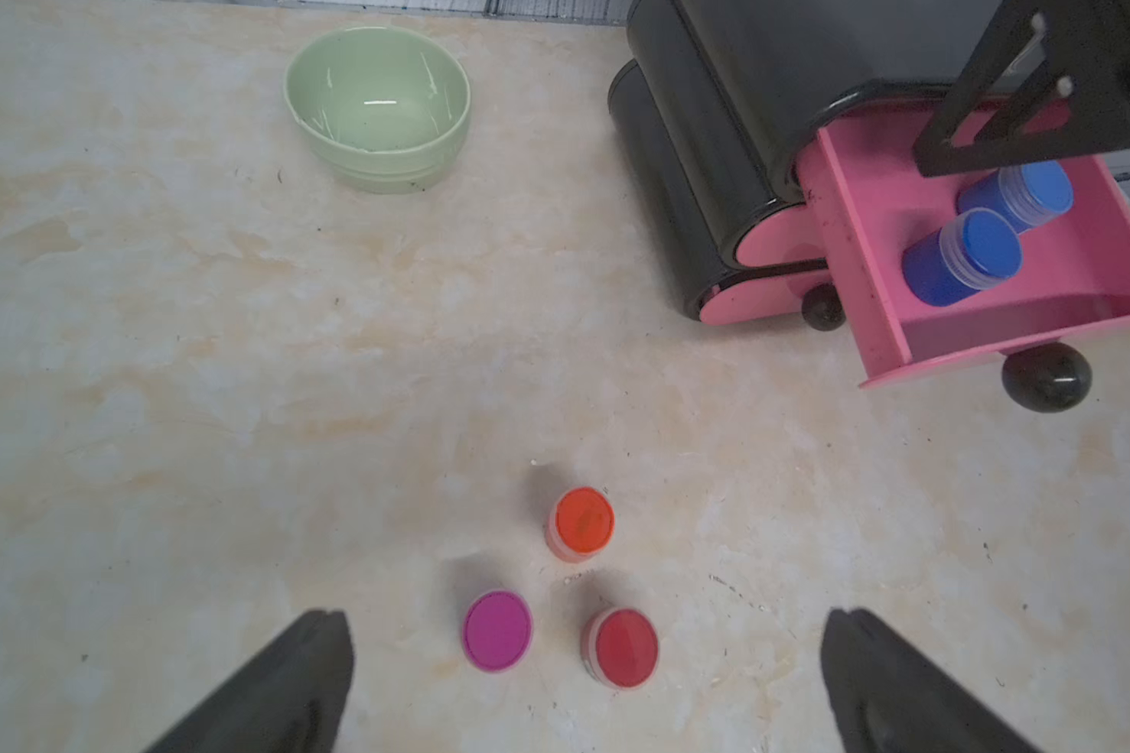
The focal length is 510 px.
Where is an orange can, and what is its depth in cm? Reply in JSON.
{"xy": [581, 517], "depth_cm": 25.9}
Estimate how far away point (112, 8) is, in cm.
38.5
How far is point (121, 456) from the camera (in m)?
0.26
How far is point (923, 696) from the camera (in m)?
0.07
